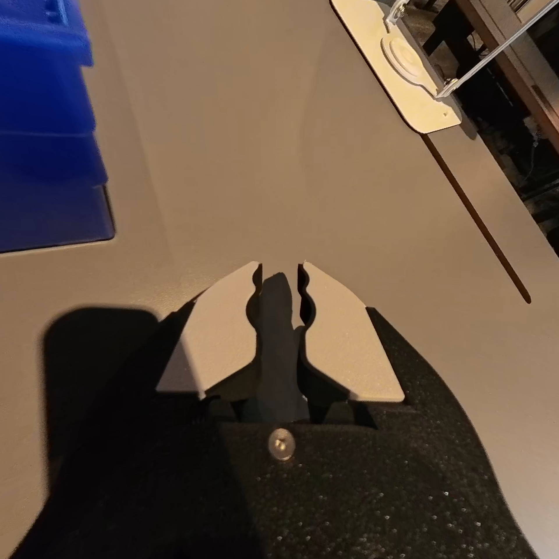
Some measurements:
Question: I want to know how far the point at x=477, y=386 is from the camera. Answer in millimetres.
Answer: Around 217 mm.

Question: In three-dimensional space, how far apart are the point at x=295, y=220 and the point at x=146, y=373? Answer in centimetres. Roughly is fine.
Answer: Around 15 cm.

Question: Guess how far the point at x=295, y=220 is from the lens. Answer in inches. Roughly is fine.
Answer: Around 7 in.

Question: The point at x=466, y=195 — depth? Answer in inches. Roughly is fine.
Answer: Around 12 in.

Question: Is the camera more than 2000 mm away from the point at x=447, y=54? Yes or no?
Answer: Yes.

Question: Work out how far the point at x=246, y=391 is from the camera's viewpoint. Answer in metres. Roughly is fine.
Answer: Around 0.08 m.

